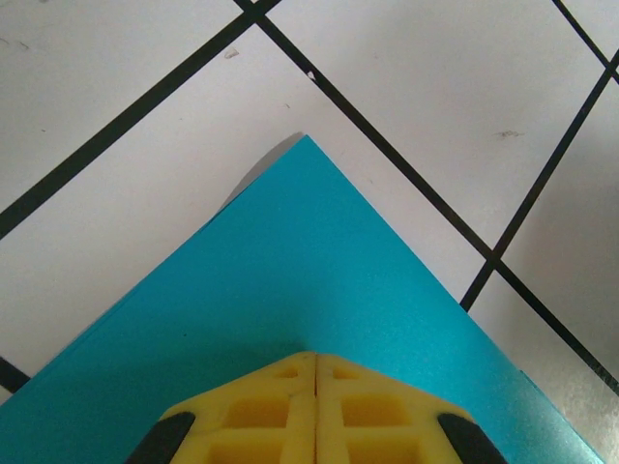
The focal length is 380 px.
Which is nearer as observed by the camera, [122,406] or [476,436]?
[476,436]

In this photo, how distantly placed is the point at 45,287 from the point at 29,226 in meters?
0.013

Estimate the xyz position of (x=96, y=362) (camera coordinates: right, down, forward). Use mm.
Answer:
(-45, 27, 80)

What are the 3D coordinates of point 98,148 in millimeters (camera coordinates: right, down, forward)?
(-48, -19, 86)

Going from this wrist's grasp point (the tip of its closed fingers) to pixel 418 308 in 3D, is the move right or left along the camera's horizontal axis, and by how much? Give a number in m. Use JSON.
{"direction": "right", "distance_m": 0.029}

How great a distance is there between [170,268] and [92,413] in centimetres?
3.3

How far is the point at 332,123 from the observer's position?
0.106 metres

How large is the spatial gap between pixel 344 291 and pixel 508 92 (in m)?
0.092

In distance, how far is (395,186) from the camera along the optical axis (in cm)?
11.0

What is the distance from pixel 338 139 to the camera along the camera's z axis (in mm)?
106

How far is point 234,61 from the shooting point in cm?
9.9

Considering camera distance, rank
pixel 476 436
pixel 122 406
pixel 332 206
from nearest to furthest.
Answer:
pixel 476 436
pixel 122 406
pixel 332 206

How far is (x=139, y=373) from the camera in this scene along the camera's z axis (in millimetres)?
82

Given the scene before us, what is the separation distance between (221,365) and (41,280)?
1.67 inches

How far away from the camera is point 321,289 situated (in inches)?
3.82

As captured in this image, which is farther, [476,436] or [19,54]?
[19,54]

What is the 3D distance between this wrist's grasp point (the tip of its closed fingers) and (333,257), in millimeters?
29

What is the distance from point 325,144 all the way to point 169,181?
0.042 meters

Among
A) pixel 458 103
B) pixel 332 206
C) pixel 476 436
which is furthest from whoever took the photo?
pixel 458 103

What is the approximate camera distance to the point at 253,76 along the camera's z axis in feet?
0.329

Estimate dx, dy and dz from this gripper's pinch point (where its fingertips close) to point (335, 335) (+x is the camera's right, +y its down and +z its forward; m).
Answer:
(0.006, -0.008, 0.003)

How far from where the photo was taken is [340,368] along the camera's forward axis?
0.082 metres

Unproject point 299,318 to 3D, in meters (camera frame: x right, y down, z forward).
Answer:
(-0.002, 0.021, 0.094)

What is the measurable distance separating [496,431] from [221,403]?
85 millimetres

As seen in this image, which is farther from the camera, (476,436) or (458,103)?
(458,103)

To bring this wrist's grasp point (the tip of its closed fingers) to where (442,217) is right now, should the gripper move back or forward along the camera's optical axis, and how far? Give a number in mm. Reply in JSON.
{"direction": "forward", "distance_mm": 21}

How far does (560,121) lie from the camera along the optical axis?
0.448 ft
